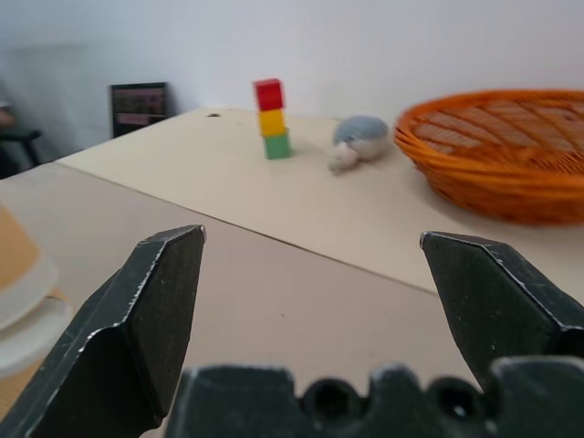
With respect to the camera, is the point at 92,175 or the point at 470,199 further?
the point at 92,175

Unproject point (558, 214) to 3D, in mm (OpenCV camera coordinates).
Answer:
(236, -2, 308)

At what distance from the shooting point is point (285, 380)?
0.169ft

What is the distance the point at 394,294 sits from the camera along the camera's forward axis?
11.46 inches

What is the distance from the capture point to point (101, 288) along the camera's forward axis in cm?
6.6

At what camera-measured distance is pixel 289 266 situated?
341 millimetres

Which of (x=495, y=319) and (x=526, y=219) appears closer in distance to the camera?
(x=495, y=319)

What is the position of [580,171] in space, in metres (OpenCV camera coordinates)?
(0.325, -0.051, 0.392)

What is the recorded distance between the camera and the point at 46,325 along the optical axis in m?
0.196

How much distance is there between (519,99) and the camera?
0.461 m

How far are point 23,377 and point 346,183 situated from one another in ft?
1.225

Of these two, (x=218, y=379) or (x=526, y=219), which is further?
(x=526, y=219)

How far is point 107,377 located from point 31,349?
166 mm

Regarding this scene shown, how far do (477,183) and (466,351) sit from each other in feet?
0.900

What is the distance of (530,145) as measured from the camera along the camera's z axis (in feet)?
1.465

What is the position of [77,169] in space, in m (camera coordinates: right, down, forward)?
(-0.390, -0.090, 0.665)

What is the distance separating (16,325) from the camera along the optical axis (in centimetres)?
19.6

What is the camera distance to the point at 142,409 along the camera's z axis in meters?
0.066

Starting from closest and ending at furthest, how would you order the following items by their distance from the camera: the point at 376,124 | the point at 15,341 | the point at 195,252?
the point at 195,252 < the point at 15,341 < the point at 376,124

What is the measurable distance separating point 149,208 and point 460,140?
426mm

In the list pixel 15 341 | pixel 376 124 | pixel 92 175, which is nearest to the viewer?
pixel 15 341

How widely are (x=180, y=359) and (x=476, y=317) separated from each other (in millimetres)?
66

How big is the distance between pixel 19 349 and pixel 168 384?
16.4cm
